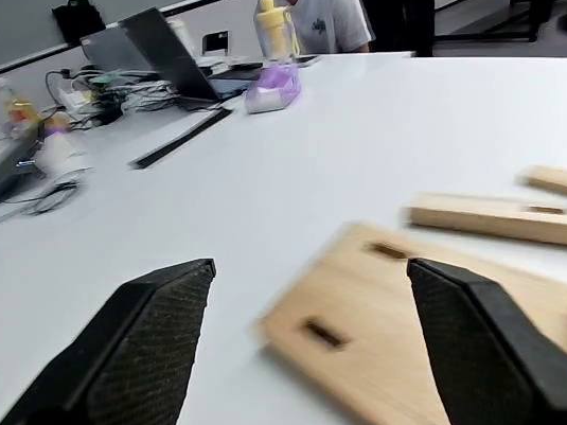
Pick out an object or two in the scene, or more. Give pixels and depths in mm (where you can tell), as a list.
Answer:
- bottle (271, 24): 865 mm
- laptop (165, 50)

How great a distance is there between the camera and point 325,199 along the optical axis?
39.4cm

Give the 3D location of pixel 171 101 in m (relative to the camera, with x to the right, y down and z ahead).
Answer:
(-0.349, -0.344, 1.073)

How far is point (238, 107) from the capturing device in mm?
833

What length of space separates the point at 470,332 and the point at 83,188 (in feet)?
2.413

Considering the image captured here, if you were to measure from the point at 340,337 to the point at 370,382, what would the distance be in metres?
0.035

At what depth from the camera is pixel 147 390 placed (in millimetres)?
61

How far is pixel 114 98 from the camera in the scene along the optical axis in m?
1.191

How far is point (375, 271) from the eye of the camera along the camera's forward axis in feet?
0.794

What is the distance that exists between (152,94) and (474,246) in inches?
47.76

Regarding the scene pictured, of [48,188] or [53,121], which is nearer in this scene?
[48,188]

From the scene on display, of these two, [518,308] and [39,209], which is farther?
[39,209]

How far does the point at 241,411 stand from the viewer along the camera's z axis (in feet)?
0.655

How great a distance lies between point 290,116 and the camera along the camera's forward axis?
68.0 cm

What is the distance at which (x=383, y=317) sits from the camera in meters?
0.206

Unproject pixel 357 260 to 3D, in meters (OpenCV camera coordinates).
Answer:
(0.061, 0.039, 0.258)

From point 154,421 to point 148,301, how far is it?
2.4 centimetres

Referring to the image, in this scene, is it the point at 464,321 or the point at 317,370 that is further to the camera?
the point at 317,370
